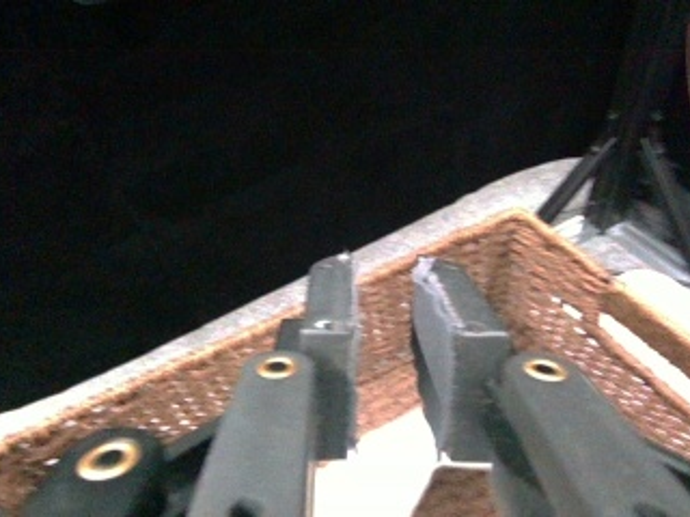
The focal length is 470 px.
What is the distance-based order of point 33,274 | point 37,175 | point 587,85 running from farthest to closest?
1. point 587,85
2. point 33,274
3. point 37,175

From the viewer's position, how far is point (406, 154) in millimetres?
1086

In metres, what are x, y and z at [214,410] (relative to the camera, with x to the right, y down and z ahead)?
(-0.095, 0.110, 0.338)

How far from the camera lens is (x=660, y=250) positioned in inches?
50.71

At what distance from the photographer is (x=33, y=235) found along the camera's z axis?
2.718ft

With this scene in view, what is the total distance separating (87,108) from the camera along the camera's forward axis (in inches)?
29.21

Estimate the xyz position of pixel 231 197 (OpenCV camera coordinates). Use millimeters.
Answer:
(-232, -126, 957)

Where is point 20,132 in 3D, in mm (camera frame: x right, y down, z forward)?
(-510, -198, 721)

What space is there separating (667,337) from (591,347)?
0.238 feet

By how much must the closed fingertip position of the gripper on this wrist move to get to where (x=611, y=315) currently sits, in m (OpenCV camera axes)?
(0.160, 0.029, 0.183)

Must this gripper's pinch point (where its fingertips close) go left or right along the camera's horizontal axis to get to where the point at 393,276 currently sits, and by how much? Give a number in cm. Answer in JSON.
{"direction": "right", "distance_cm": 2.7}

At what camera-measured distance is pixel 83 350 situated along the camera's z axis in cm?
103.0

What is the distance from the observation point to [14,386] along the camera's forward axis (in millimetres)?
1008

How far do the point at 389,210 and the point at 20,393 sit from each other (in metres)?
0.95

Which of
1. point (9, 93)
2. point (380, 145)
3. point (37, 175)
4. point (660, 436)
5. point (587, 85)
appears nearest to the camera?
point (660, 436)

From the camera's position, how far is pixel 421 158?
111.5 cm

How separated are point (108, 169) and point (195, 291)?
354 millimetres

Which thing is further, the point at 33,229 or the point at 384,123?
the point at 384,123

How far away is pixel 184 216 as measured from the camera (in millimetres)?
938

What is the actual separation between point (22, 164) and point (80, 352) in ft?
1.51

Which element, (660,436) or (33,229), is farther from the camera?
(33,229)

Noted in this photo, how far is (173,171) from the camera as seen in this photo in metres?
0.87

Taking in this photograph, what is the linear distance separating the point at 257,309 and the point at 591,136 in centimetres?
103.5

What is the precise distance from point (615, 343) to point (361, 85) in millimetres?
747

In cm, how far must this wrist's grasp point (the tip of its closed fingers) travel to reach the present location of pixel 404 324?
27.0

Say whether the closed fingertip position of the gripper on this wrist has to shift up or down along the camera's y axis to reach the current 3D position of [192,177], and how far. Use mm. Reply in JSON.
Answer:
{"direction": "up", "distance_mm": 162}

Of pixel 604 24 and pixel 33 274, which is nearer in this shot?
pixel 33 274
